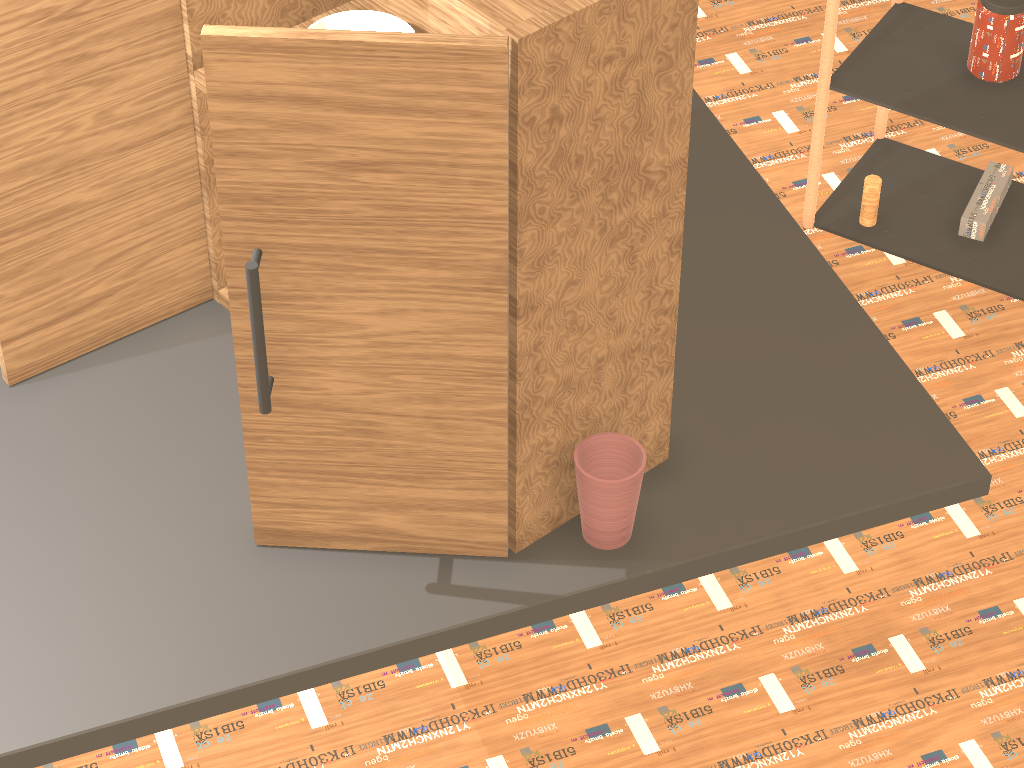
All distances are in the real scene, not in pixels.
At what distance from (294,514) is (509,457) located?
21.3 cm

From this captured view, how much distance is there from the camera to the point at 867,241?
3.778 m

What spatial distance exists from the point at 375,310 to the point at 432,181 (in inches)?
5.89

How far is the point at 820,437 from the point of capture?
7.410 feet

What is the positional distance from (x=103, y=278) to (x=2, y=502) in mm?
261

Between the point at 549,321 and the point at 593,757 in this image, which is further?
the point at 593,757

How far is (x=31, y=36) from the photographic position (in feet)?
6.842

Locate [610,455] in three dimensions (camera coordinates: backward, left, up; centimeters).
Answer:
(-213.1, -9.3, -6.7)

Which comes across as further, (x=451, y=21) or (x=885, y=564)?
(x=885, y=564)

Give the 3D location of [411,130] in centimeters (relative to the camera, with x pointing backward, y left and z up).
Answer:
(-180.9, 8.0, 20.2)

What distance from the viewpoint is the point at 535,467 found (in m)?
2.085

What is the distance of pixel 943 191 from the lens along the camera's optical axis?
3.880 meters

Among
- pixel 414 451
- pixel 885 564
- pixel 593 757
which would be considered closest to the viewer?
pixel 414 451

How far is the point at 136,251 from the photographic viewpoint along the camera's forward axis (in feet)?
7.581

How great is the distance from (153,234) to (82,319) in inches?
4.48

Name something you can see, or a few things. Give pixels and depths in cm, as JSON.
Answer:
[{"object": "cup", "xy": [608, 487], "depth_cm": 207.5}]

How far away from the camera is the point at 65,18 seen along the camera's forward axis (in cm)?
209.7

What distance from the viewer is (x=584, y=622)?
3.156 meters
